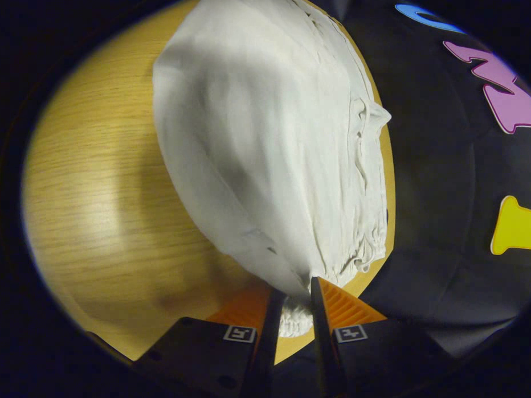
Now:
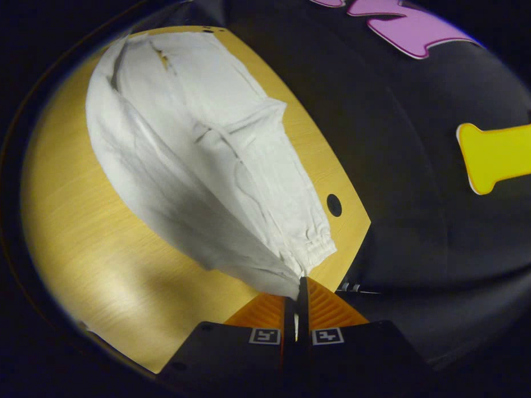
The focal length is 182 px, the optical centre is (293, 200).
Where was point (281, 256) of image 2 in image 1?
[355, 246]
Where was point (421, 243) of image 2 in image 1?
[426, 282]
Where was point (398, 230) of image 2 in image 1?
[413, 264]
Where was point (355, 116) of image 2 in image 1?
[431, 152]
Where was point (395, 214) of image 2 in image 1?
[418, 248]
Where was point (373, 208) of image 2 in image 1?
[403, 237]
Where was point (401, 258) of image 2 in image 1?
[404, 290]
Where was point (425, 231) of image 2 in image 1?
[436, 271]
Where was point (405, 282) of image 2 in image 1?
[398, 313]
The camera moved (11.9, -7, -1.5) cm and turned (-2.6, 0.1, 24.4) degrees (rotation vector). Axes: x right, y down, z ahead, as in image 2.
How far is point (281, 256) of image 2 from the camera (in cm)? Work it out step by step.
Match in image 1: (355, 246)
Lens distortion: too large to triangulate
Depth by eye ≈ 24.5 cm
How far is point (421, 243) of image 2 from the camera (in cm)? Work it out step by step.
Match in image 1: (426, 282)
Lens distortion: too large to triangulate
Depth by eye ≈ 42.2 cm
